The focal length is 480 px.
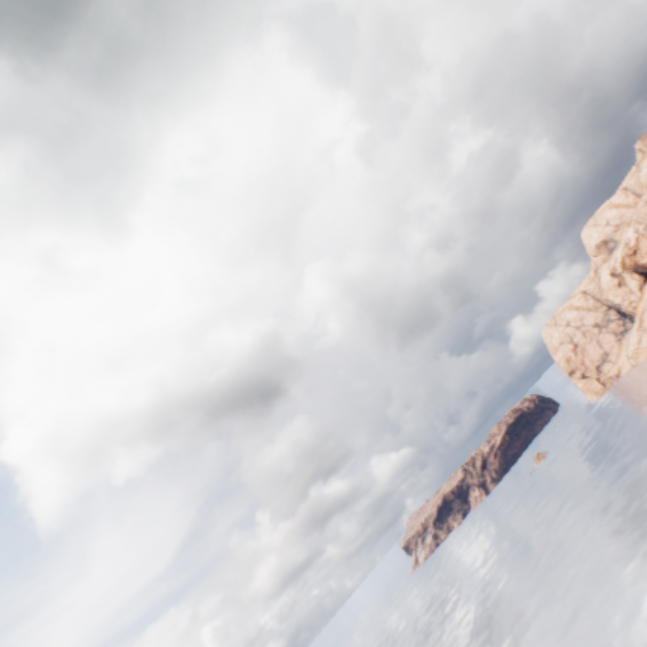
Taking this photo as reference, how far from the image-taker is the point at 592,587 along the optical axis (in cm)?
6589

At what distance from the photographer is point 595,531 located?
78890 millimetres

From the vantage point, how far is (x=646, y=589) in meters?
54.7

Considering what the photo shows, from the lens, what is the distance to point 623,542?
67.7 m

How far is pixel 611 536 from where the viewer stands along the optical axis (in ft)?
238

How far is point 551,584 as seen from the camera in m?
78.2

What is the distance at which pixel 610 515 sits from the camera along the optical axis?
7862 cm
